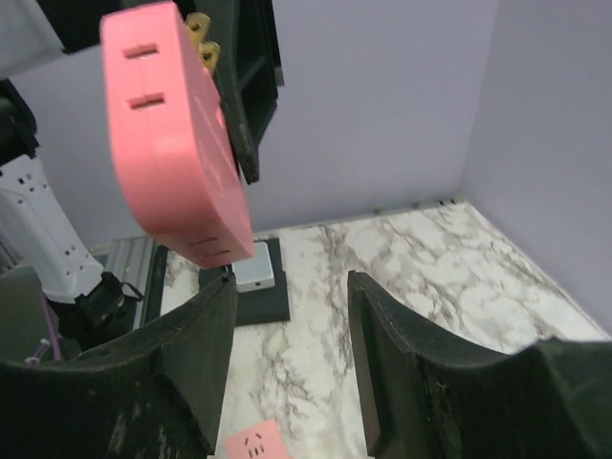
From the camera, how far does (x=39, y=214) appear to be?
0.438m

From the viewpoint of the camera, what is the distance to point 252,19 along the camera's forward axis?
160 mm

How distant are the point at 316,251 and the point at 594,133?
510mm

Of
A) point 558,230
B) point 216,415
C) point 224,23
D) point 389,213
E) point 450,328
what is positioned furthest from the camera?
point 389,213

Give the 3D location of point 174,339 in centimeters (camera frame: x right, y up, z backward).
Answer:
(-3.0, -2.4, -8.3)

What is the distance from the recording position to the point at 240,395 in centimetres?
53.8

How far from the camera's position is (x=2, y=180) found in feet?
1.290

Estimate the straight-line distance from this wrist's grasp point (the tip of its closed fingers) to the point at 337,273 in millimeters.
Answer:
587

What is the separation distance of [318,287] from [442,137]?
0.457 metres

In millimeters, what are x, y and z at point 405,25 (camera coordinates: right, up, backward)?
(181, 386, -693)

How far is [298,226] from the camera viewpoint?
2.992 ft

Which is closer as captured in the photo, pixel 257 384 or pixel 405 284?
pixel 257 384

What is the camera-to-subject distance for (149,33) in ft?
0.244

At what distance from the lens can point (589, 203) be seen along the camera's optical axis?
595mm

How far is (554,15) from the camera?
1.967ft

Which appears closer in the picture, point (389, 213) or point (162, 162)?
point (162, 162)

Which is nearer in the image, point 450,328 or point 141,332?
point 141,332

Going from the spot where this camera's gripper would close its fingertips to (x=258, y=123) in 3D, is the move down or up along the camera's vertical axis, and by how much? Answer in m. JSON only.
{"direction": "up", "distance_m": 0.068}

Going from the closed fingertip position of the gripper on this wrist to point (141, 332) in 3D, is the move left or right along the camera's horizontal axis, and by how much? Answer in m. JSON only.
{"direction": "left", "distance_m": 0.034}

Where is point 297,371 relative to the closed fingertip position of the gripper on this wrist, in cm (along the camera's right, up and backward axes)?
(-1.1, -19.1, -41.6)

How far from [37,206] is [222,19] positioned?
0.417 m

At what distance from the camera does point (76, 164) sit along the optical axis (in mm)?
715

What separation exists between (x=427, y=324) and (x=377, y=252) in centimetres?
68.9

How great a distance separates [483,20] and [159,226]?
850 millimetres

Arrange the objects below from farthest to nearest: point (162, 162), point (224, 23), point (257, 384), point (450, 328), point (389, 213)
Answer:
1. point (389, 213)
2. point (450, 328)
3. point (257, 384)
4. point (224, 23)
5. point (162, 162)

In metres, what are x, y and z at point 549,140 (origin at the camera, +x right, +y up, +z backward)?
(0.423, 0.162, -0.652)

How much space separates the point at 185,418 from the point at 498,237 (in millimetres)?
837
